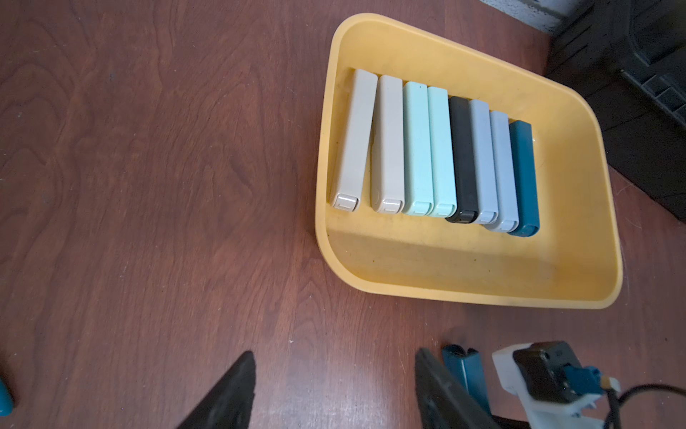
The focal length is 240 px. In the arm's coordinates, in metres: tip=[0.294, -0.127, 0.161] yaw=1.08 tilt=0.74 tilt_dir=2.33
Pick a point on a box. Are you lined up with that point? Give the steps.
Box: pixel (523, 178)
Where the gripper would land if lowered straight down: (297, 306)
Gap right in the image ≈ 0.262 m
Gap up in the image ≈ 0.134 m
Image right, in the arm's axes = (cos(yaw), sin(yaw)) = (cos(1.08), sin(1.08)) = (0.471, 0.882)
Image up, in the arm's axes = (-sin(yaw), cos(yaw)) = (-0.882, 0.471)
Move = gap right × image right + gap up × image up = 0.262 × (0.471, 0.882) + 0.134 × (-0.882, 0.471) = (0.005, 0.294) m
Target = tip + move = (0.294, -0.127) + (0.005, 0.294) = (0.299, 0.167) m
Distance to move = √(0.005² + 0.294²) = 0.294 m
Lined up (within 0.02 m)? 0.294 ≥ 0.02, so no
